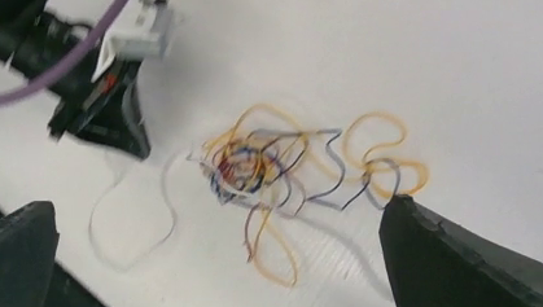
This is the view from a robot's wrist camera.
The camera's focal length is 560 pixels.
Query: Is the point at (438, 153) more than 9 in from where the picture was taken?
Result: Yes.
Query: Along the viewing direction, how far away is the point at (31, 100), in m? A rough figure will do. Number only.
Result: 0.65
